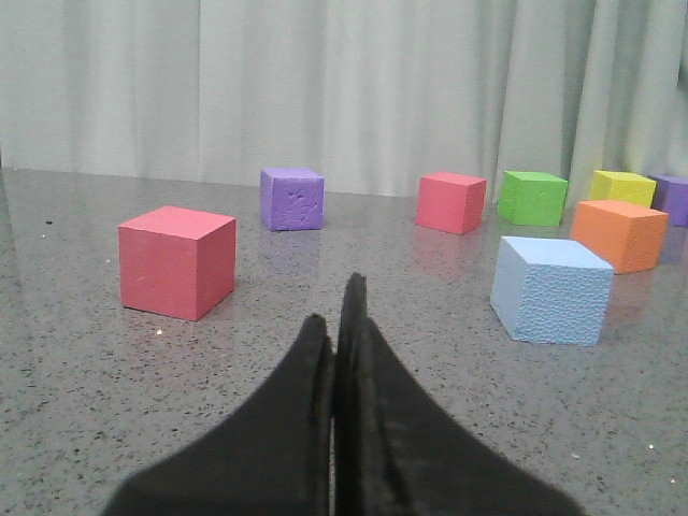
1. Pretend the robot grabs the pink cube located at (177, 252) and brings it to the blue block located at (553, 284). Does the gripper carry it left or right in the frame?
Right.
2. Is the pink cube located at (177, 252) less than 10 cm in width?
Yep.
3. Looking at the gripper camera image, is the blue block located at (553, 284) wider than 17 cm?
Nope.
